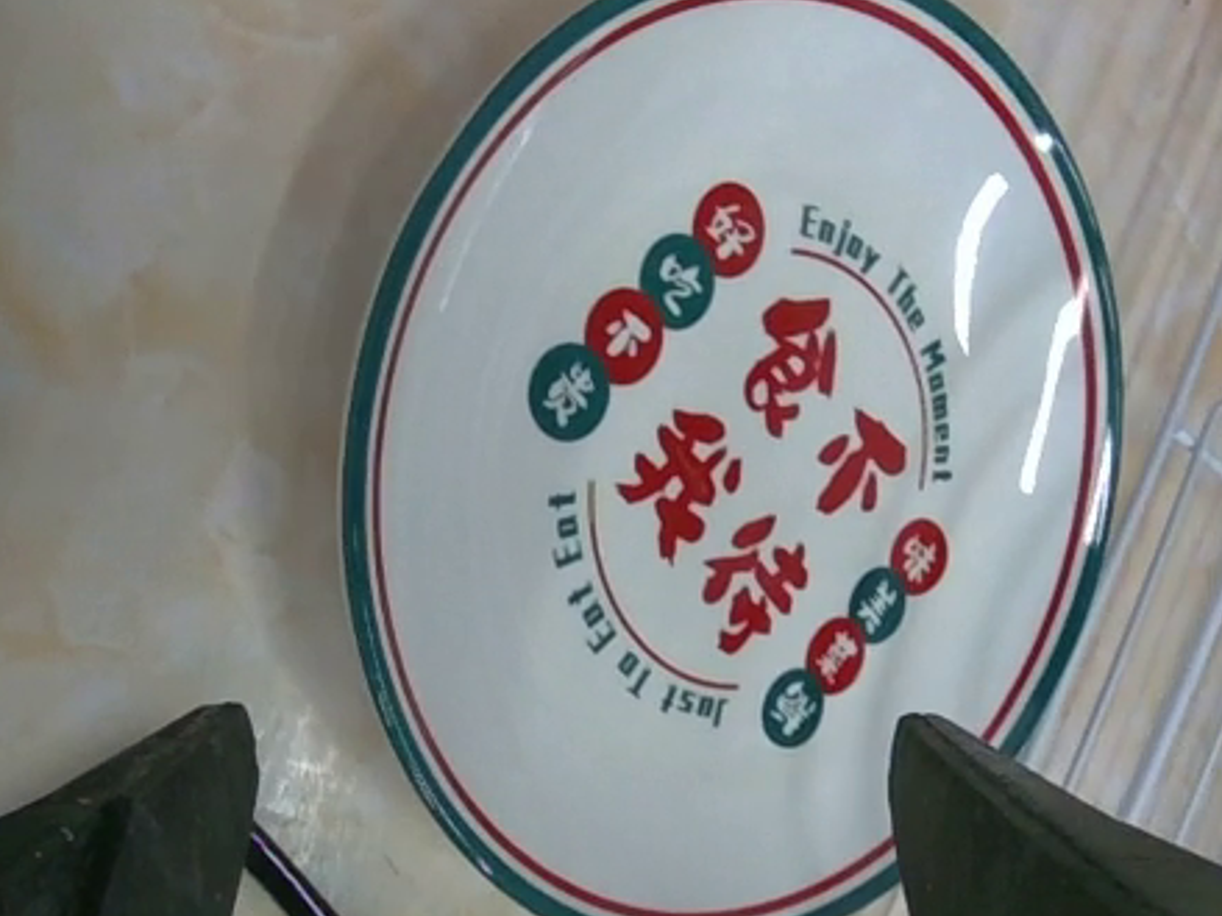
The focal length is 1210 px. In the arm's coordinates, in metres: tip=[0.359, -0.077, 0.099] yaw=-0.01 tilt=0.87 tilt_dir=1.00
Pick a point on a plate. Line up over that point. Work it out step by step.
Plate: pixel (736, 410)
Going straight down, the gripper lands at: (354, 651)
Error right in the image ~ 0.094 m
Error up in the image ~ 0.040 m
Image right, in the arm's axes = (cos(yaw), sin(yaw)) = (cos(-0.01), sin(-0.01)) = (1.000, -0.010)
Image up, in the arm's axes = (-sin(yaw), cos(yaw)) = (0.010, 1.000)
Move = error right * image right + error up * image up = 0.094 * (1.000, -0.010) + 0.040 * (0.010, 1.000) = (0.094, 0.039) m
Target = tip + move = (0.359, -0.077) + (0.094, 0.039) = (0.453, -0.038) m
Length of the move = sqrt(0.094**2 + 0.039**2) = 0.102 m
Lined up before moving (within 0.02 m)? 0.102 >= 0.02, so no
